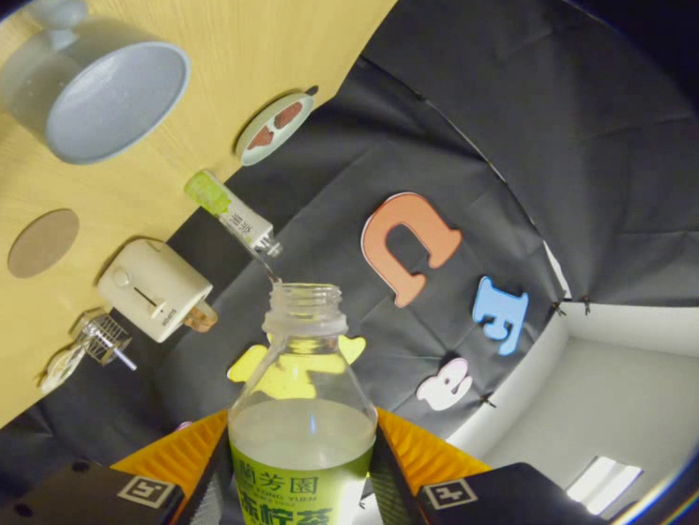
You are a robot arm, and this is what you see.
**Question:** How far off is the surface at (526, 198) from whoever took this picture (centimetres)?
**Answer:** 89.2cm

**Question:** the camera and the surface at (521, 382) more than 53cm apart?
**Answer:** Yes

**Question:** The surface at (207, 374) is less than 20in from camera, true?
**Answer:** No

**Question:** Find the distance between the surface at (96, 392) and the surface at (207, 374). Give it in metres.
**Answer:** 0.390m

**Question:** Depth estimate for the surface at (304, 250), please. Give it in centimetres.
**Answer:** 75.2cm

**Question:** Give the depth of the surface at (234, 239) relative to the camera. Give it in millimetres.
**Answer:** 692mm

